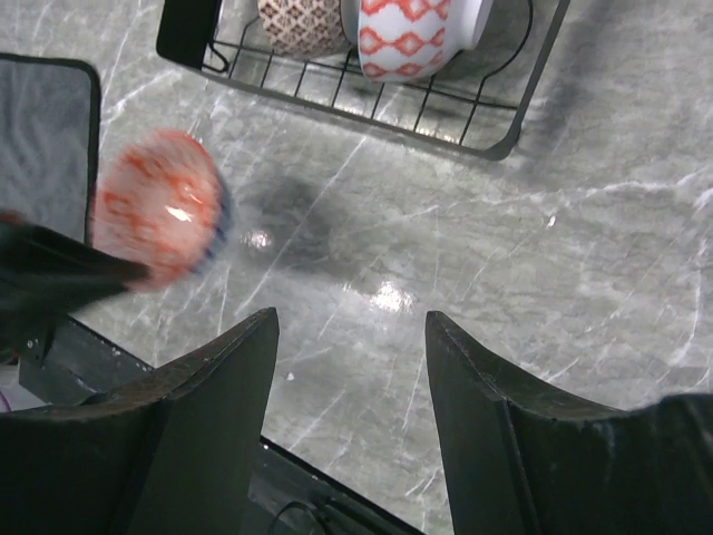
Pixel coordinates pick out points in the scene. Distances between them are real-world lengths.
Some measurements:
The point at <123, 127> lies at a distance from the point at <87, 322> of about 237 mm.
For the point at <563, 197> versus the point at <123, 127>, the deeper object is the point at <123, 127>.
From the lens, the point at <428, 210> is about 344 mm away.
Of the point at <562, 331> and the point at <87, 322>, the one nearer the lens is the point at <562, 331>.
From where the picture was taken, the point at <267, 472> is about 431 mm away.
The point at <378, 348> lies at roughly 372 mm from the camera.
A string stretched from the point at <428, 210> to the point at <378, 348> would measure 123 mm.
